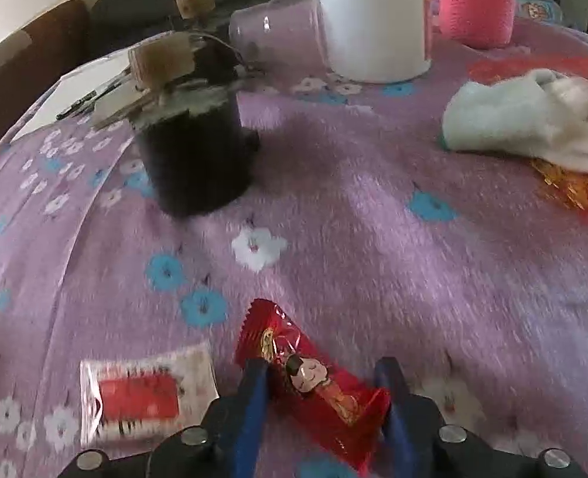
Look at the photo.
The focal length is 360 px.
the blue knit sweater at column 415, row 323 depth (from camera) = no blue knit sweater in this image
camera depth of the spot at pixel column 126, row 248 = 0.19 metres
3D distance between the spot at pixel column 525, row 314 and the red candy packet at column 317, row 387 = 0.08 metres
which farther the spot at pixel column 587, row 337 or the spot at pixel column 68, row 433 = the spot at pixel column 68, row 433
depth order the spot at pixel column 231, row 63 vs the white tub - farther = the spot at pixel column 231, row 63
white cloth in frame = 1
